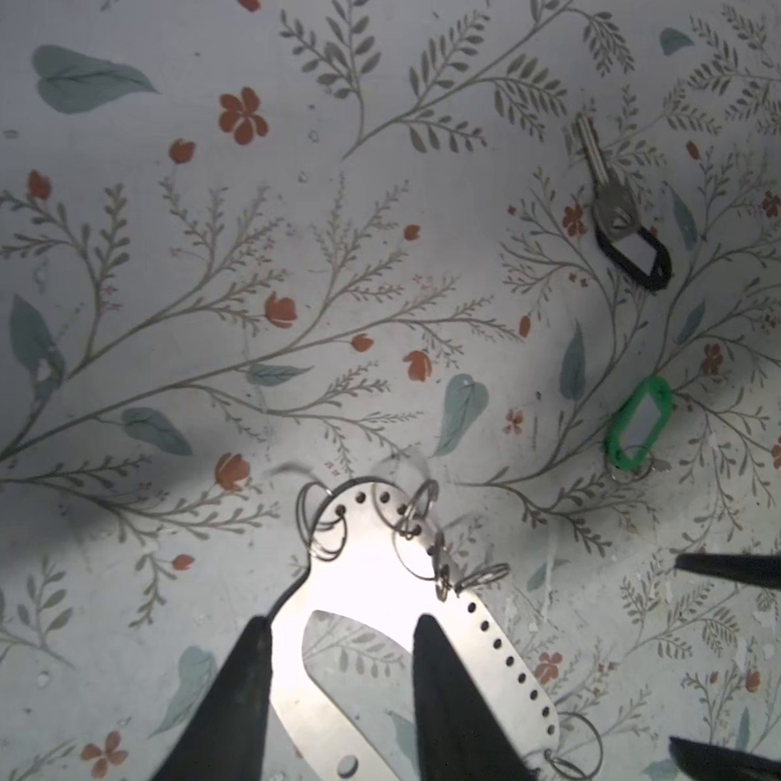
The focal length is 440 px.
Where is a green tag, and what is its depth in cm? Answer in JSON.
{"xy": [640, 421], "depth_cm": 20.2}
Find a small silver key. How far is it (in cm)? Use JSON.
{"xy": [614, 207], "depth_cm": 19.4}
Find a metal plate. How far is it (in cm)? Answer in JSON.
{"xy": [362, 587], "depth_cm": 16.2}
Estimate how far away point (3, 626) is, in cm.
12.6
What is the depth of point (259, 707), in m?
0.08
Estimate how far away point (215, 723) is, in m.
0.07
